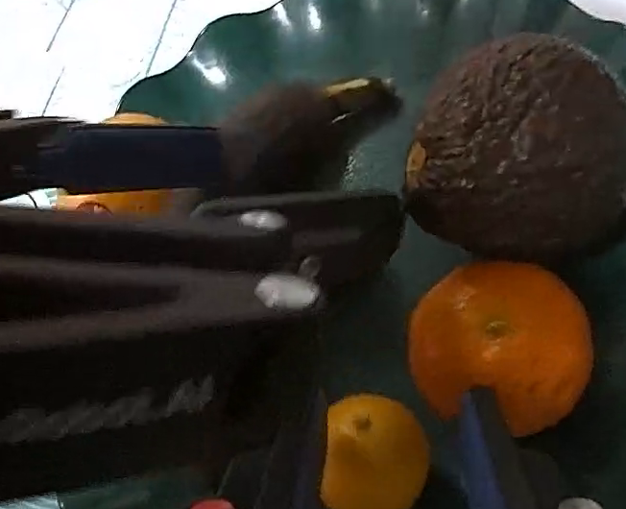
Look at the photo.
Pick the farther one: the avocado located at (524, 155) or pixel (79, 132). pixel (79, 132)
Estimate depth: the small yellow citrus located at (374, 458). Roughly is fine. around 12 cm
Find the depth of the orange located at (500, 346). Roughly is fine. around 12 cm
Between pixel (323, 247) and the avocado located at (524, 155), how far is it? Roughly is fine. around 5 cm
